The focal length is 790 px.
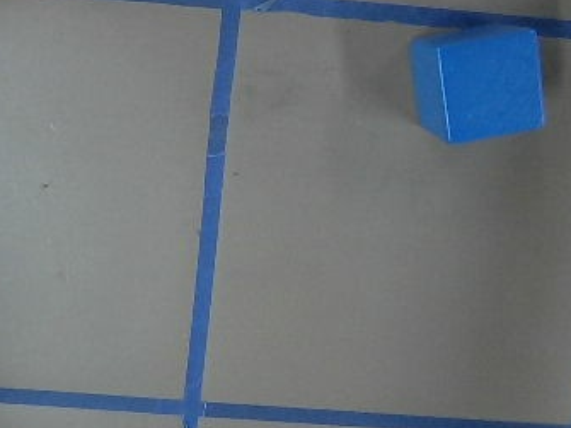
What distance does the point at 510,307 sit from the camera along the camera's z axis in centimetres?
48.5

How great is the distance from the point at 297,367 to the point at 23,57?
23.8 cm

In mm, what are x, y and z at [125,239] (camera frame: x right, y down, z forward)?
(-91, 15, 444)

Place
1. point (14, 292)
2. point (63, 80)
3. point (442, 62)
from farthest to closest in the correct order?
point (14, 292) > point (63, 80) > point (442, 62)

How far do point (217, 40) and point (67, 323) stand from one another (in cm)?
18.4

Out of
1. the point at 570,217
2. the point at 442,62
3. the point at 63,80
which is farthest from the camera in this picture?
the point at 570,217

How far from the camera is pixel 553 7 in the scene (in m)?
0.438

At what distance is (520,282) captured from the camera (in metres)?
0.481

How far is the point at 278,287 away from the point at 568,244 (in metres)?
0.169

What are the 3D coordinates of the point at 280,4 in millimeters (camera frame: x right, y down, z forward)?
(-3, -112, 419)

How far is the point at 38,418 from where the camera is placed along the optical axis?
0.468 meters

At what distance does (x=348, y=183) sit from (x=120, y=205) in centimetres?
12.9

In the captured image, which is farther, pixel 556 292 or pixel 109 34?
pixel 556 292

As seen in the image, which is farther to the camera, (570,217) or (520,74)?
(570,217)

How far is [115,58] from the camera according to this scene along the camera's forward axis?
0.416 m

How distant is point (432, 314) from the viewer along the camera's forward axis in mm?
480

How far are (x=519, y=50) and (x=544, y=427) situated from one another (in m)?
0.245

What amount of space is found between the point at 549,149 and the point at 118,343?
0.269 m

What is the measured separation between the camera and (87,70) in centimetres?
41.6

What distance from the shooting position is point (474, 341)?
48.8cm

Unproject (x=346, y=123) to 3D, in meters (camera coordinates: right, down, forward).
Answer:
(0.034, -0.050, 0.441)

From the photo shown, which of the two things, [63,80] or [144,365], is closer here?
[63,80]

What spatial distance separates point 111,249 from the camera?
445 millimetres
